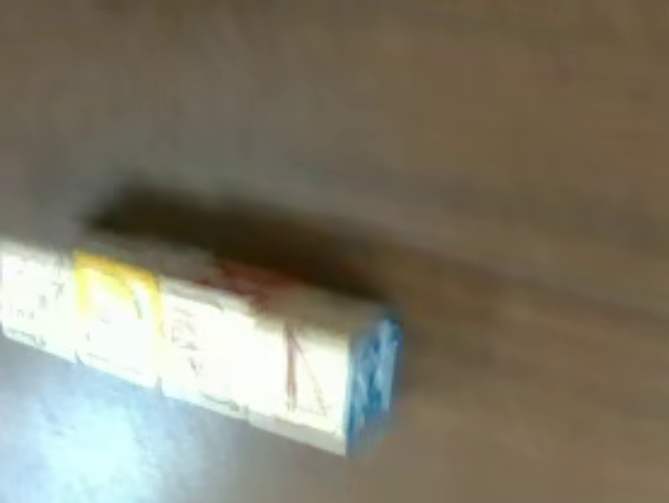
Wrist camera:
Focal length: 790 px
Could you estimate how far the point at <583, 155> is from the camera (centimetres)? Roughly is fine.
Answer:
19 centimetres
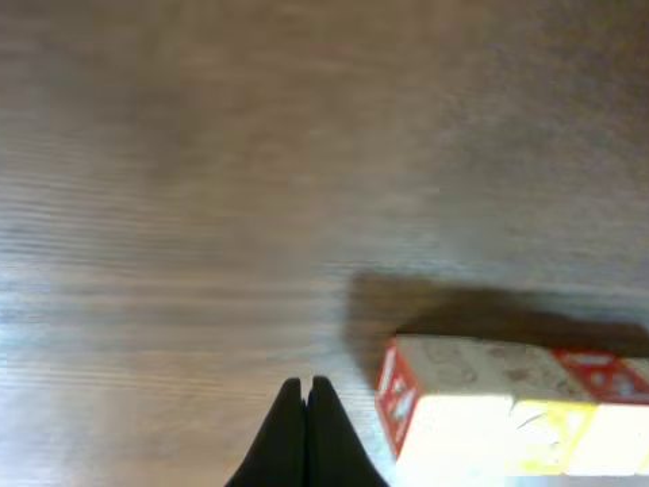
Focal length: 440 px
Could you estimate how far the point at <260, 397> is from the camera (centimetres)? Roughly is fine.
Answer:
16 centimetres
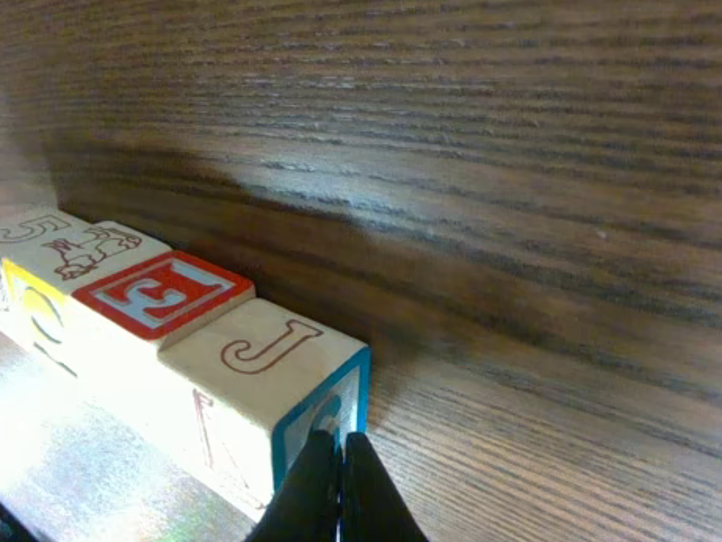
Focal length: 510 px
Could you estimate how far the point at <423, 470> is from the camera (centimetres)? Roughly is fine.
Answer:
11 centimetres
